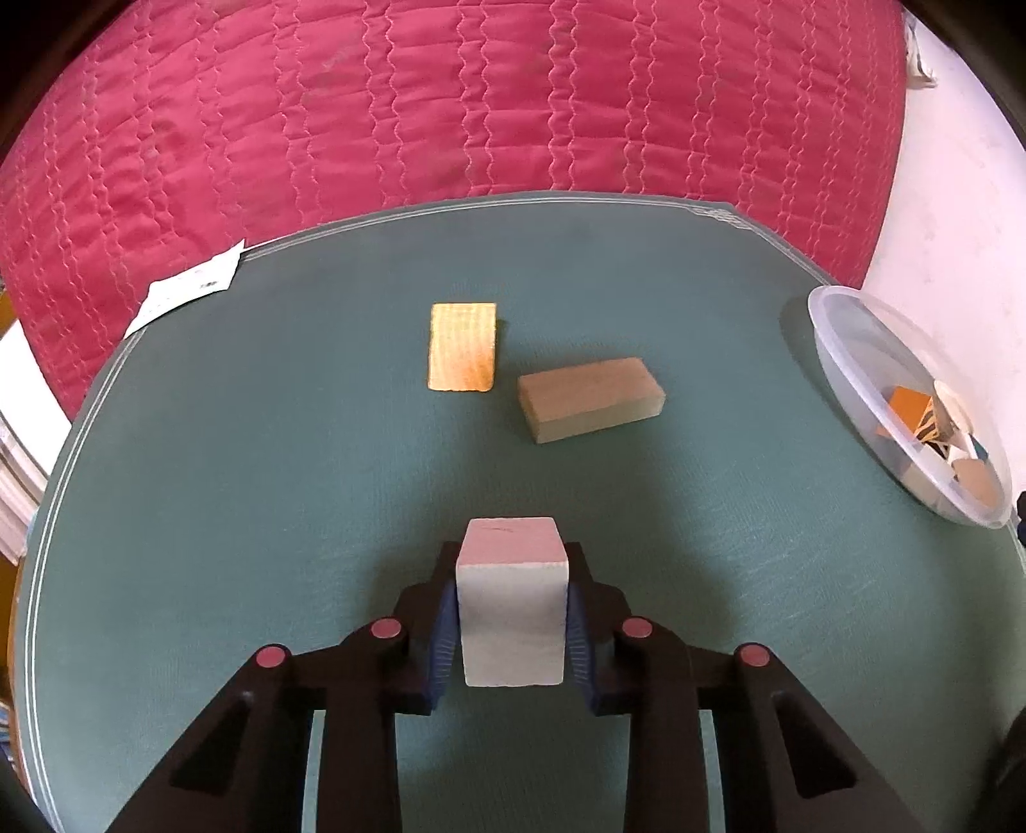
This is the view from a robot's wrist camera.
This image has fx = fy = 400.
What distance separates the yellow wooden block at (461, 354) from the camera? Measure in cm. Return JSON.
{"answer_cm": 17.7}
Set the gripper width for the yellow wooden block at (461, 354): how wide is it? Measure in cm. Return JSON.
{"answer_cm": 3.0}
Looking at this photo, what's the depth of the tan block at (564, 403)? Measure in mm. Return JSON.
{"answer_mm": 158}
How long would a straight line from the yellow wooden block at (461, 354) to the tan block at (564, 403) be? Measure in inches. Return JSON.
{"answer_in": 2.2}
